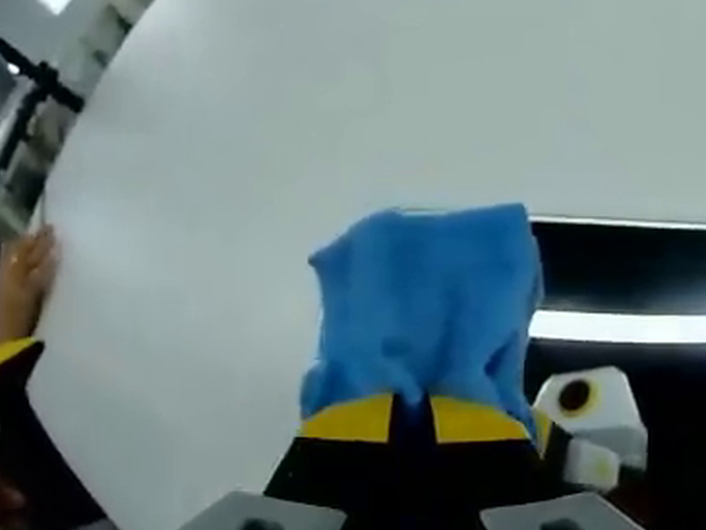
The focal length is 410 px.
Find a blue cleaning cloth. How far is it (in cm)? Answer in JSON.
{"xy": [432, 296], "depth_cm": 11.2}
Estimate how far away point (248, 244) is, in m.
0.211
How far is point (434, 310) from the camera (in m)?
0.110
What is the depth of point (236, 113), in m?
0.276
